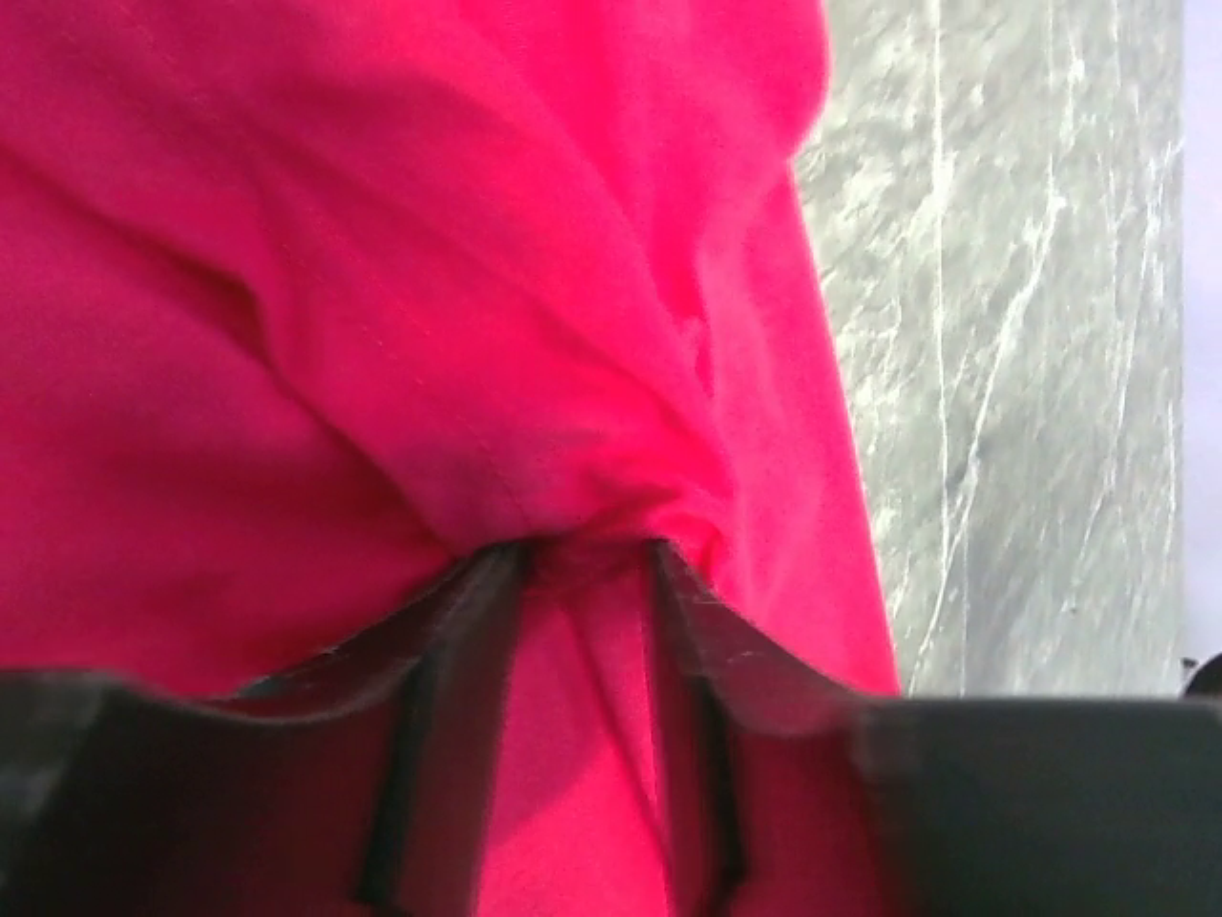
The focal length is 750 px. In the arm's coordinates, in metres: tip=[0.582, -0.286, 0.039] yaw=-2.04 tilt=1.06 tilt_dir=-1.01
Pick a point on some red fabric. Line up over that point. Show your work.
Red fabric: at (384, 287)
Going straight down, the gripper lands at: (578, 552)
Offset right in the picture: about -0.045 m
Offset up in the picture: about 0.045 m
Picture right, in the arm's axes = (cos(yaw), sin(yaw)) = (cos(-2.04), sin(-2.04)) = (-0.452, -0.892)
Picture up, in the arm's axes = (-sin(yaw), cos(yaw)) = (0.892, -0.452)
Move = offset right * picture right + offset up * picture up = -0.045 * (-0.452, -0.892) + 0.045 * (0.892, -0.452) = (0.060, 0.020) m
Target = tip + move = (0.582, -0.286) + (0.060, 0.020) = (0.642, -0.266) m
Distance to move = sqrt(0.060^2 + 0.020^2) = 0.063 m
Lined up before moving (within 0.02 m)? 0.063 >= 0.02, so no
